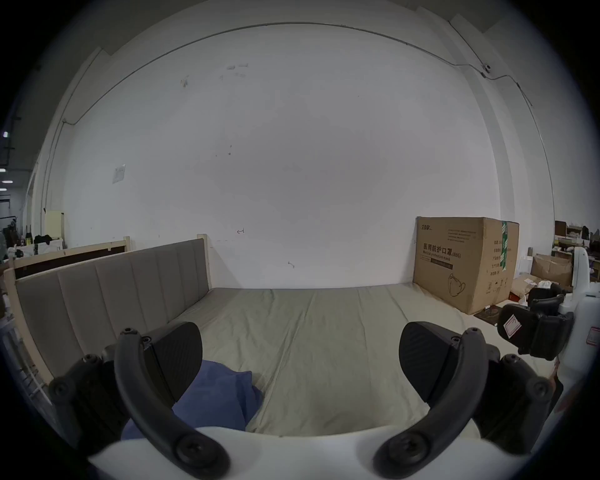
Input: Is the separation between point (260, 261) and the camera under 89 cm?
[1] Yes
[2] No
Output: [2]
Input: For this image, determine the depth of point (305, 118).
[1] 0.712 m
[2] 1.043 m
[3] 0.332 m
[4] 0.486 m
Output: [2]
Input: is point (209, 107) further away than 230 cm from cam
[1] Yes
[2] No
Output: [2]
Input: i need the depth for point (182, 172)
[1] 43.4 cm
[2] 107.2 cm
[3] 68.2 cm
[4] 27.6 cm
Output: [2]
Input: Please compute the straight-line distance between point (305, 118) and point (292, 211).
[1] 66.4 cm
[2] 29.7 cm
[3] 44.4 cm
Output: [1]
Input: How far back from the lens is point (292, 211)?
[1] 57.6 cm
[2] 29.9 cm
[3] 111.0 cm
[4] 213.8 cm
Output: [3]
